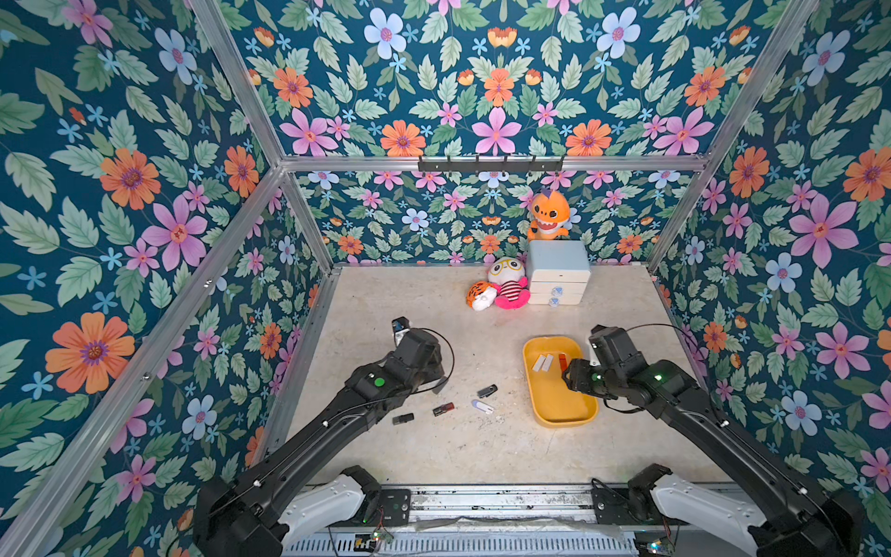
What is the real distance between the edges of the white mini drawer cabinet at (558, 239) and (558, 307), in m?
0.215
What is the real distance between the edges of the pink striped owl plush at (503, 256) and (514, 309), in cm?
18.3
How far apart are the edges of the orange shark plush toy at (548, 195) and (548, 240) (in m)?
0.136
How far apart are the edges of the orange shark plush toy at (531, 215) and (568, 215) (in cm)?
10.5
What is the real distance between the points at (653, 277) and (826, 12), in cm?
75.9
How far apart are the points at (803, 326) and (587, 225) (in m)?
0.606
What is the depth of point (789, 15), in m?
0.697
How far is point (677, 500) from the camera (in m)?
0.588
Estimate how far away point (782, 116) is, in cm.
74.9
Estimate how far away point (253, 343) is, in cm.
88.5
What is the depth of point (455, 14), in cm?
70.5
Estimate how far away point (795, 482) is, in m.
0.413
